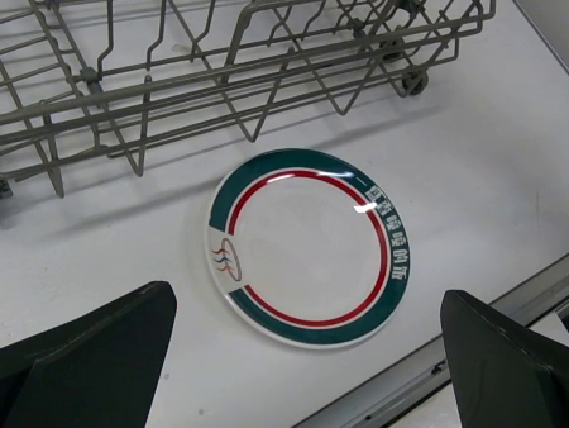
Prompt: If the hand keeps moving straight where it points, how far until the fingertips are level with the white plate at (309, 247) (centimeters)? Number only.
Response: 21.2

Prompt: State the distance between the gripper fingertips and the dish rack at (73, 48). Give it in centimeters. Number only.
Response: 42.7

